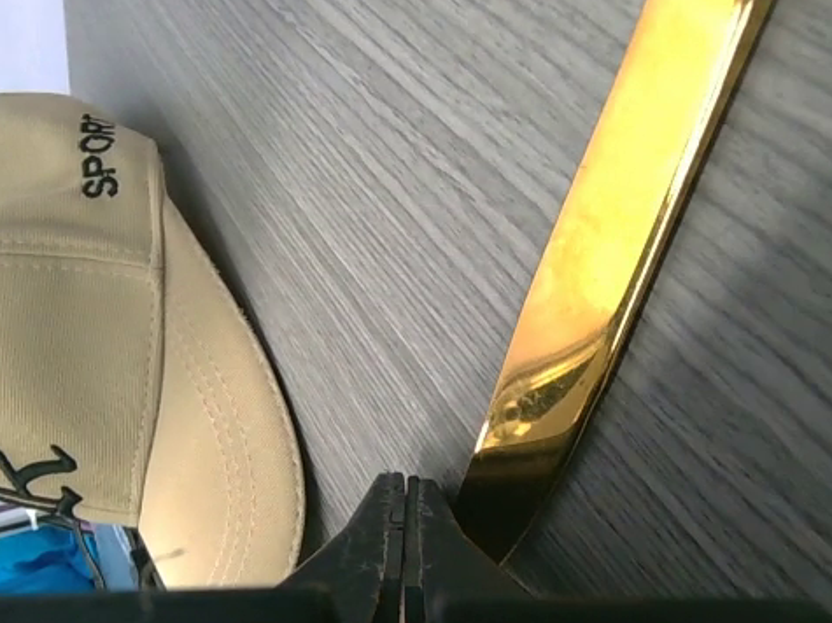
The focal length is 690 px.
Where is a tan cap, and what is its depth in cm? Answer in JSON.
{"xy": [62, 359], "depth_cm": 22.4}
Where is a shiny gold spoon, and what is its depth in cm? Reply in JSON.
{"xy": [696, 35], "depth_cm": 7.8}
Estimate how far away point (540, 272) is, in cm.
10.6
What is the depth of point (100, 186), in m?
0.224
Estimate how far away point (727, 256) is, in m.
0.083
